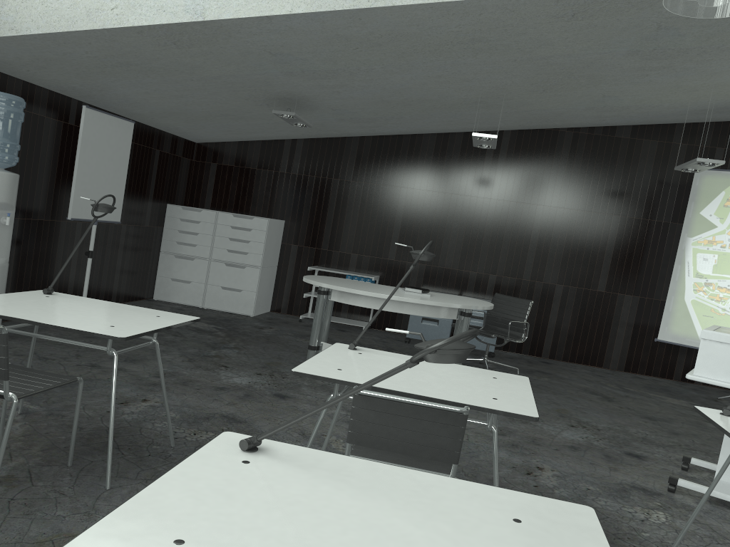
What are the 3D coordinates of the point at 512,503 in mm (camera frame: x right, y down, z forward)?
(329, 513, 1406)

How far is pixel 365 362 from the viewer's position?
2.64 metres

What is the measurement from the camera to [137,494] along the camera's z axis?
47.1 inches

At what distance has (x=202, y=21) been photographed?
3808 millimetres

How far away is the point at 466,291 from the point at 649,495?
13.8ft

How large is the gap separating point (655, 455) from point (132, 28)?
4333 millimetres

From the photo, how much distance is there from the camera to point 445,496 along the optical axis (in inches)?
54.9

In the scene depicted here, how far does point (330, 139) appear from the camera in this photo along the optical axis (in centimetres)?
777

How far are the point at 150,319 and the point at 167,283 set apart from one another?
16.0 ft

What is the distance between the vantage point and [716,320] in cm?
622

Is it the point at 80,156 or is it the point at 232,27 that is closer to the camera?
the point at 232,27

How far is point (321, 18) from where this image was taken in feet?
12.4

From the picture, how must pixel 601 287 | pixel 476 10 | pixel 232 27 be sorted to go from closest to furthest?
1. pixel 476 10
2. pixel 232 27
3. pixel 601 287

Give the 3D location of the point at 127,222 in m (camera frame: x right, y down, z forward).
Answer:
(-2.57, -0.55, 6.84)

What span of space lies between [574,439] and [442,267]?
351cm

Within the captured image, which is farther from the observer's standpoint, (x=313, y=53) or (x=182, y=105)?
(x=182, y=105)

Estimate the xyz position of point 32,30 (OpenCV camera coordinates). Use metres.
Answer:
(-2.10, -1.53, 3.99)

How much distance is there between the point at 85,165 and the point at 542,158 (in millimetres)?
4858

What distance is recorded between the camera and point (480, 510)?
135 centimetres

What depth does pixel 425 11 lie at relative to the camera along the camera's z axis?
3.67 m

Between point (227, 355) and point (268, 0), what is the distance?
284cm

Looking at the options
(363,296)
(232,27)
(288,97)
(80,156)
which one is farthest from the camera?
(288,97)

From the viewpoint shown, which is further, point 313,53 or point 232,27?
point 313,53
